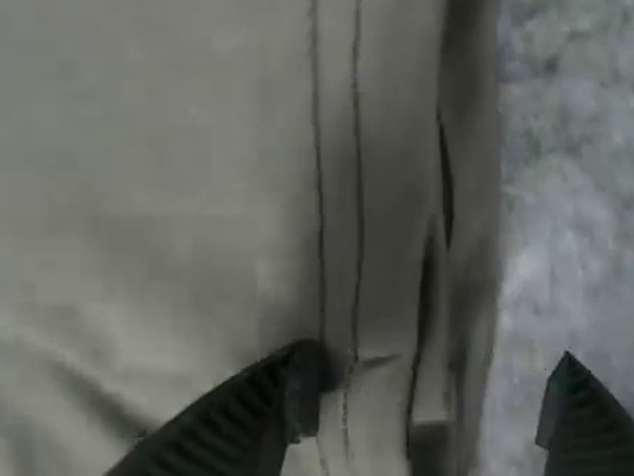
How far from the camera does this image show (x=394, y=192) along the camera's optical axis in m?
0.126

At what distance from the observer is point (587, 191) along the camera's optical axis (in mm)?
133

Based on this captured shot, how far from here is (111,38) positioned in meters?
0.130

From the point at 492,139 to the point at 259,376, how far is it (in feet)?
0.217

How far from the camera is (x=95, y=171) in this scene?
0.140m

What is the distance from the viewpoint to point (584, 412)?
10.5 cm

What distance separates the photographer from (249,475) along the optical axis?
0.095 meters

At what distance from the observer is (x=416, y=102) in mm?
119

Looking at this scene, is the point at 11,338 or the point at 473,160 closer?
the point at 473,160

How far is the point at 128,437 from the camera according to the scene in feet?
0.498

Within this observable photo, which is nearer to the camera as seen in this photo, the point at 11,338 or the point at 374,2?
the point at 374,2

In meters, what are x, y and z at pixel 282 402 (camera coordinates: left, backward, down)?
(0.006, -0.117, 0.031)

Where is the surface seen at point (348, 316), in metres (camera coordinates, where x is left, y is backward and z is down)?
(-0.007, -0.138, 0.017)

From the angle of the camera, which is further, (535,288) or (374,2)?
(535,288)

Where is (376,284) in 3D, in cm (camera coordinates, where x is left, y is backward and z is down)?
(-1.3, -13.5, 1.0)

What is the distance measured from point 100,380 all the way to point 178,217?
0.151ft

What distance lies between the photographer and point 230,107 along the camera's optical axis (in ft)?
0.421

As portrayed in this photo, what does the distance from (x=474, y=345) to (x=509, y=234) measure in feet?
0.097

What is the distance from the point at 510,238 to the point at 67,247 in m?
0.097

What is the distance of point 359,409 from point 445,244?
0.161 ft

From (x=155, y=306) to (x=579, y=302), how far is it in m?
0.097
